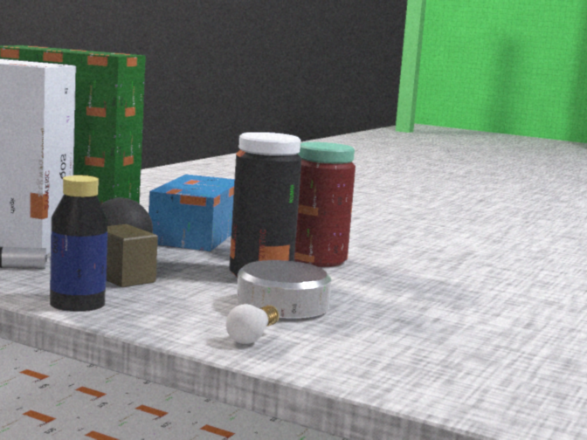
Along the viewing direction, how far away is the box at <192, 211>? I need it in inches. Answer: 41.3in
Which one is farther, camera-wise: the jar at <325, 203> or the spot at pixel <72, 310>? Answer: the jar at <325, 203>
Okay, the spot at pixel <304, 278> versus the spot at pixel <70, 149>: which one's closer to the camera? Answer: the spot at pixel <304, 278>
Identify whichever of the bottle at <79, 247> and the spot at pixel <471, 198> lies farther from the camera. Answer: the spot at pixel <471, 198>
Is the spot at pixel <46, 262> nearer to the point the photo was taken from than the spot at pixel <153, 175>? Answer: yes
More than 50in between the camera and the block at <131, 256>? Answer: no
